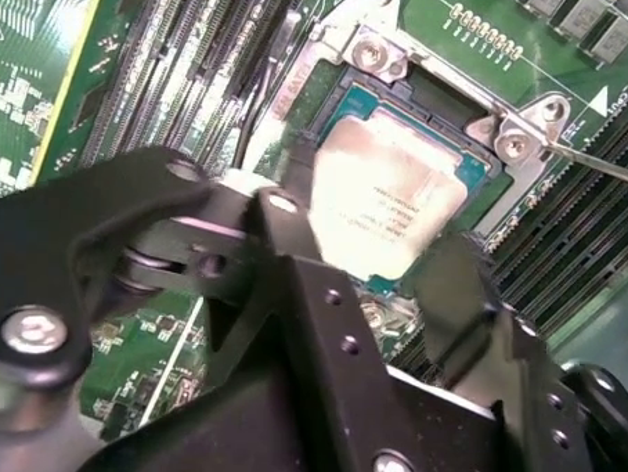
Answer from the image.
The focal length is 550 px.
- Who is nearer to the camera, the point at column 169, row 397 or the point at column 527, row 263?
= point at column 527, row 263
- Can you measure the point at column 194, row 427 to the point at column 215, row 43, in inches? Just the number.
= 4.2
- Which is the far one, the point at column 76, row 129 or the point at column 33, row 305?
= point at column 76, row 129
